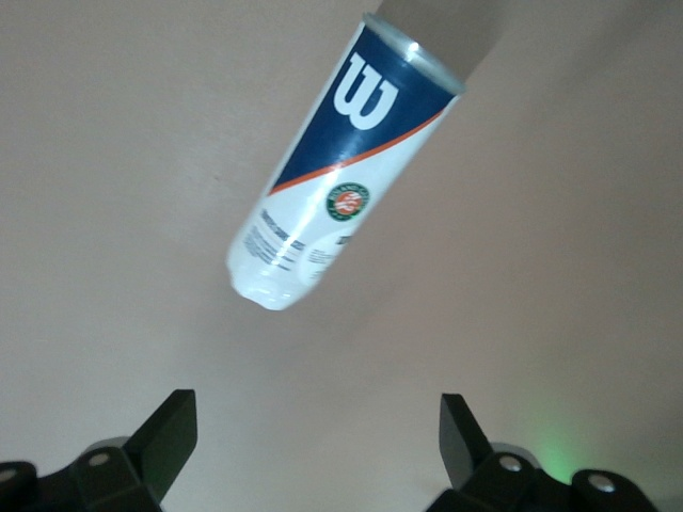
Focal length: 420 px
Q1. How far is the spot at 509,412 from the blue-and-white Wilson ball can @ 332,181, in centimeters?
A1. Around 36.5 centimeters.

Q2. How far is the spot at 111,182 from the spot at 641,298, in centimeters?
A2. Around 47.9 centimeters.

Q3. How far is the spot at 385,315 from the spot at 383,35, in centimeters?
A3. Around 25.7 centimeters.

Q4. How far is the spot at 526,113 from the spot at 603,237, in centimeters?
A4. Around 13.0 centimeters.

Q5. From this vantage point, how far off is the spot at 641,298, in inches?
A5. Around 14.5 inches.

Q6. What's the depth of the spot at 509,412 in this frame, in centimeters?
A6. Around 47.0 centimeters.

